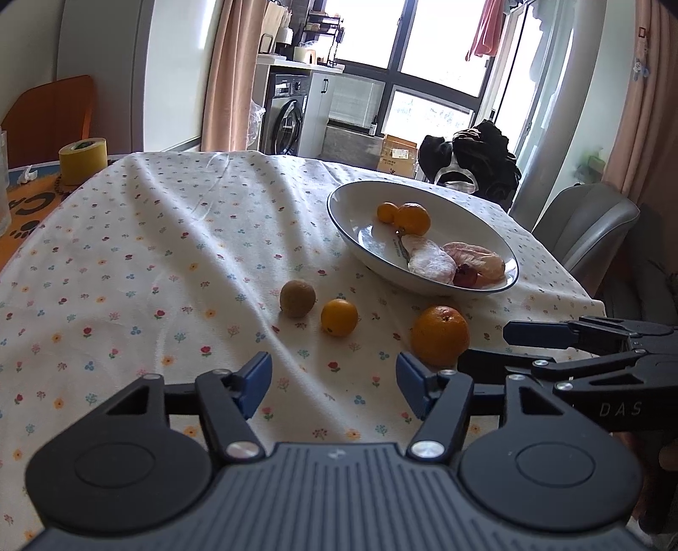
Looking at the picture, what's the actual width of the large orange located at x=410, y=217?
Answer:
I'd put it at 0.04 metres.
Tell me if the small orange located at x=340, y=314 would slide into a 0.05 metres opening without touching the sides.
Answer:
yes
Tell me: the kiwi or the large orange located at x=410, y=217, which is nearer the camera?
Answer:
The kiwi is in front.
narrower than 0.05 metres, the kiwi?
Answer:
yes
